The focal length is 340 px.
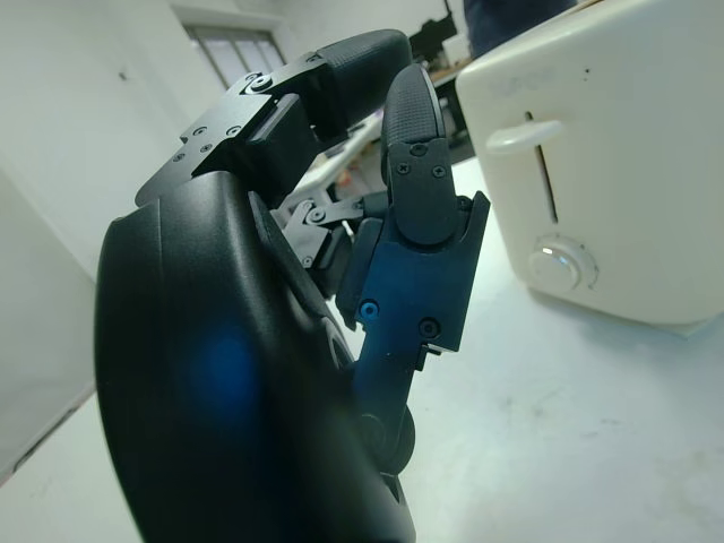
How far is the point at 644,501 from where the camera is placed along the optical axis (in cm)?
12.9

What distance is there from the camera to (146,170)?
7.182ft

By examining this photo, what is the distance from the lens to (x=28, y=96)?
1683mm

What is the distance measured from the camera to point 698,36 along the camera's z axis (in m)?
0.113

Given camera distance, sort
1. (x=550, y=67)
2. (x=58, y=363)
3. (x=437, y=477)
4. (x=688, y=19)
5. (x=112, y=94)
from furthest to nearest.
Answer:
(x=112, y=94) → (x=58, y=363) → (x=437, y=477) → (x=550, y=67) → (x=688, y=19)

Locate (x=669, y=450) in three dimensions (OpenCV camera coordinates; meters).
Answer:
(0.134, 0.080, 0.138)

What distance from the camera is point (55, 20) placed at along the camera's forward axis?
5.958ft

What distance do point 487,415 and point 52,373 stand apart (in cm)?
218.4

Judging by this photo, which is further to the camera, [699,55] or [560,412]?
[560,412]

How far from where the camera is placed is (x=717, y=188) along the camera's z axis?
5.34 inches

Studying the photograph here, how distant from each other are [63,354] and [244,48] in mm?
3235

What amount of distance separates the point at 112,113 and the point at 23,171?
25.26 inches

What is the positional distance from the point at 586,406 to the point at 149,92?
286.8 cm

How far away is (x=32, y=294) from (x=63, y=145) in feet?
2.680

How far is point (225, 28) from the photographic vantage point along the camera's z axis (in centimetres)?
322.3

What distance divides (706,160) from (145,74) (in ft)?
9.546

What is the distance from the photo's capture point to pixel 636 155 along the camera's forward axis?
140 mm

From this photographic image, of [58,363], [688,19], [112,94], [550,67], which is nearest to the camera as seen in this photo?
[688,19]

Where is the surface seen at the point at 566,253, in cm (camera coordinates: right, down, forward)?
(11.8, -0.5, 18.6)

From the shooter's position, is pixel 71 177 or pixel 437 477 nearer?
pixel 437 477

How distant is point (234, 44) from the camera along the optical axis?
332.0 centimetres

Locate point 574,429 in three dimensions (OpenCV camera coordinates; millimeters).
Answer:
(109, 82, 165)

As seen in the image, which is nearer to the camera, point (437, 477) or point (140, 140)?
point (437, 477)
